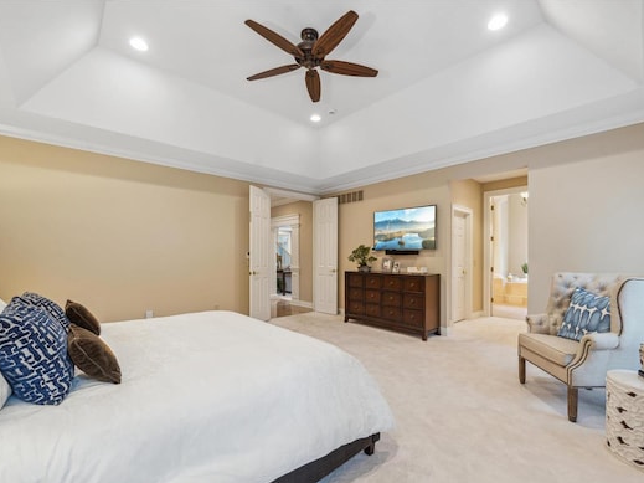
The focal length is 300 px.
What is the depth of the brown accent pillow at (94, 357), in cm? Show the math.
Edge pixels: (68, 330), (121, 382)
Physical span ≈ 32.1 cm
Span in pixels = √((121 - 68)² + (382 - 330)²) = 74 px
Distance from the camera = focal length × physical span / span in pixels = 300 × 32.1 / 74 = 130.1 cm
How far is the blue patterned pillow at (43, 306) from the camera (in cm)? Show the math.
Edge pixels: (12, 298), (69, 324)
Physical span ≈ 36.6 cm
Span in pixels = √((69 - 12)² + (324 - 298)²) = 63 px
Distance from the camera = focal length × physical span / span in pixels = 300 × 36.6 / 63 = 174.3 cm
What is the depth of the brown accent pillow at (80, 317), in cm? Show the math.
Edge pixels: (64, 309), (100, 325)
Physical span ≈ 24.8 cm
Span in pixels = √((100 - 64)² + (325 - 309)²) = 39 px
Distance from the camera = focal length × physical span / span in pixels = 300 × 24.8 / 39 = 190.8 cm
